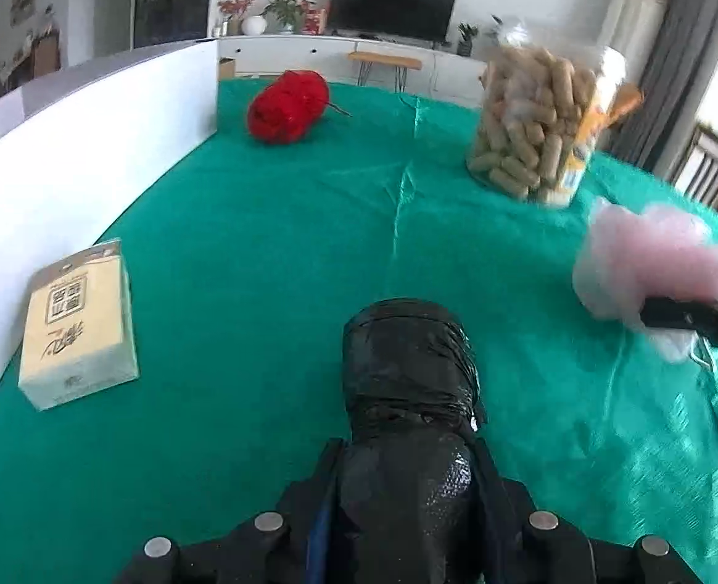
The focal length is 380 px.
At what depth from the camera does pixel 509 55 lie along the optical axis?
251 millimetres

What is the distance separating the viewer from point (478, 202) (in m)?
0.272

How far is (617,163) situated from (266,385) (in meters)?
0.606

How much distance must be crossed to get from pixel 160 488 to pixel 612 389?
7.93 inches

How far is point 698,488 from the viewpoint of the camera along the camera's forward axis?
0.366 feet

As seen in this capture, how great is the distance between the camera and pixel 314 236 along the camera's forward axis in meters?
0.213

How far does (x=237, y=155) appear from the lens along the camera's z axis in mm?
294

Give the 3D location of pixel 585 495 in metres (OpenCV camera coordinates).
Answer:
(0.087, 0.077, 0.113)

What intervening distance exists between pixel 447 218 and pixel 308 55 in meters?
2.832

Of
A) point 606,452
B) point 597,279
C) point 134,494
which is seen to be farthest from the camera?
point 597,279

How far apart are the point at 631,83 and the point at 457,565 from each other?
9.655 ft

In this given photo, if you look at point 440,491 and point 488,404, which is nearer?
point 440,491

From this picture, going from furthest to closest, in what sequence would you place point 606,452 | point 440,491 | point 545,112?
1. point 545,112
2. point 606,452
3. point 440,491

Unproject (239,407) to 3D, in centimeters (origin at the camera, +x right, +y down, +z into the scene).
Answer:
(-4.5, 4.1, 13.1)

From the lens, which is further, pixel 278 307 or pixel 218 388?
pixel 278 307

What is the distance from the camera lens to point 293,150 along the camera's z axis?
30.5cm

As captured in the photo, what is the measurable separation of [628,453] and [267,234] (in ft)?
0.710

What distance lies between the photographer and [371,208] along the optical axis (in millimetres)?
242

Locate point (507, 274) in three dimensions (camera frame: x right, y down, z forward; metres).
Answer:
(0.085, -0.012, 0.209)

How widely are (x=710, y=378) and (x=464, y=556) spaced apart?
0.231 meters

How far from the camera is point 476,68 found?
7.526 feet

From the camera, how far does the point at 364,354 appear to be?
120 millimetres

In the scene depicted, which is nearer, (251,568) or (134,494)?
(251,568)
